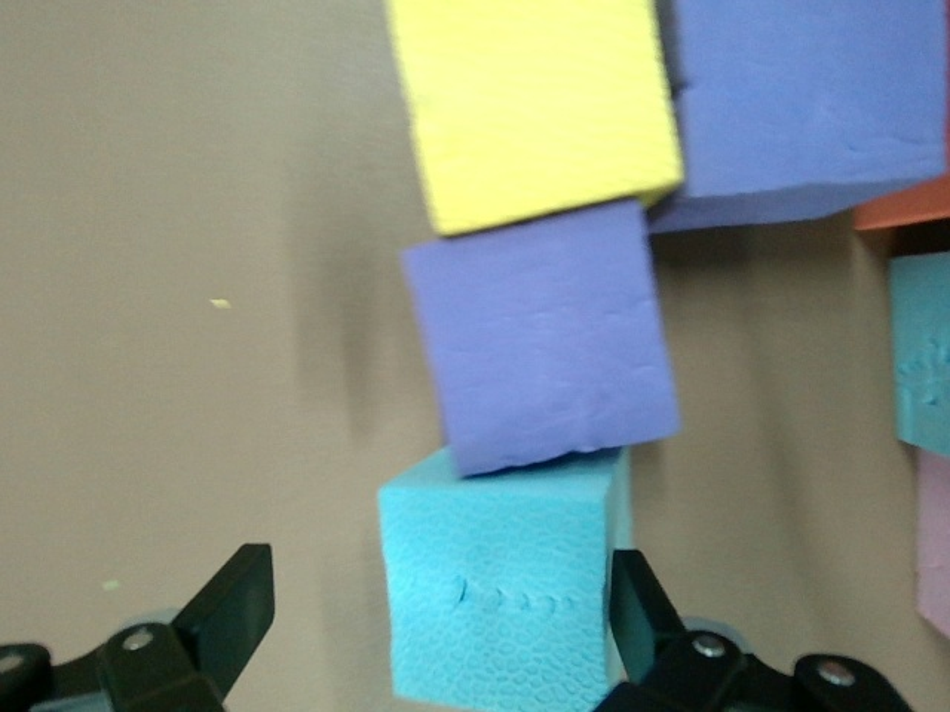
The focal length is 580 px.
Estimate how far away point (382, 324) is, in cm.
20.3
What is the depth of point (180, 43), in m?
0.20
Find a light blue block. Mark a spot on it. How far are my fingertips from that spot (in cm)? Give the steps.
Where the fingertips would meet: at (443, 579), depth ~ 16.4 cm
Light blue block: at (500, 574), depth ~ 13.5 cm
Ahead = object depth - fingertip depth = 13.5 - 16.4 = -2.9 cm
Right of the fingertips ~ 1.5 cm
Down from the fingertips ~ -1.2 cm
Distance = sqrt(ahead**2 + right**2 + down**2) = sqrt((-2.9)**2 + 1.5**2 + (-1.2)**2) = 3.5 cm
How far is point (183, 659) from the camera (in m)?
0.10
